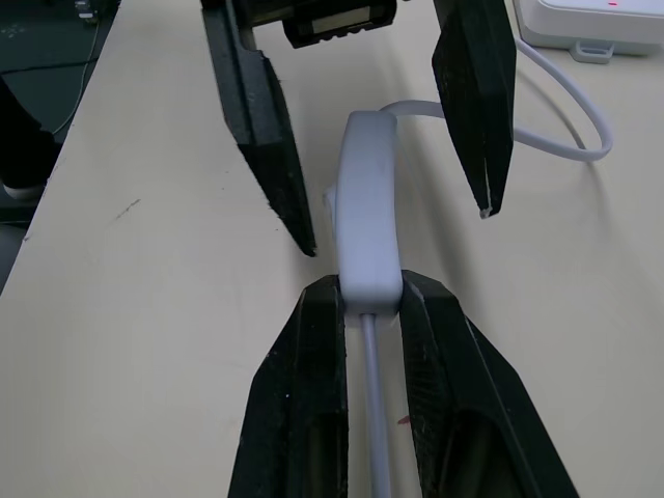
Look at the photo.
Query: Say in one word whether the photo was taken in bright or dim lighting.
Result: Dim
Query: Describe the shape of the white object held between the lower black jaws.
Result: It is long and narrow, like a slightly curved bar.
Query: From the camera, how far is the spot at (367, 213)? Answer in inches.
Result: approximately 3.7 inches
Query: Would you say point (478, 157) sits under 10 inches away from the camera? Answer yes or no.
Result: yes
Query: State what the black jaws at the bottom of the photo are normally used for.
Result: They are used for gripping and holding objects.
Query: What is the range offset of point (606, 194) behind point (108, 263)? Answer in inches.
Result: approximately 1.2 inches
